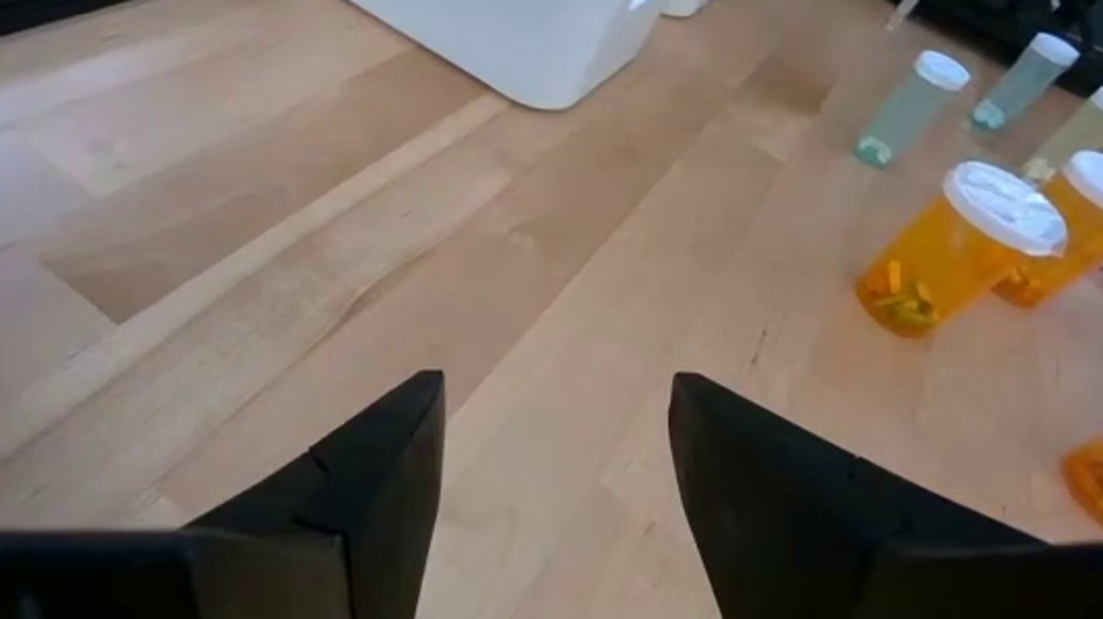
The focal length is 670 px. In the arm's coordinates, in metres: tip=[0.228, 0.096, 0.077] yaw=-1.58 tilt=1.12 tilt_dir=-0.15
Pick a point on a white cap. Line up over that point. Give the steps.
White cap: pixel (995, 199)
Spot straight below the gripper: (444, 586)
Offset right in the picture: about 0.188 m
Offset up in the picture: about 0.135 m
Picture right, in the arm's axes = (cos(yaw), sin(yaw)) = (cos(-1.58), sin(-1.58)) = (-0.009, -1.000)
Picture up, in the arm's axes = (-sin(yaw), cos(yaw)) = (1.000, -0.009)
Move = offset right * picture right + offset up * picture up = 0.188 * (-0.009, -1.000) + 0.135 * (1.000, -0.009) = (0.133, -0.189) m
Target = tip + move = (0.228, 0.096) + (0.133, -0.189) = (0.361, -0.093) m
Length of the move = sqrt(0.133^2 + (-0.189)^2) = 0.231 m
Lined up before the move (within 0.02 m)? 0.231 >= 0.02, so no
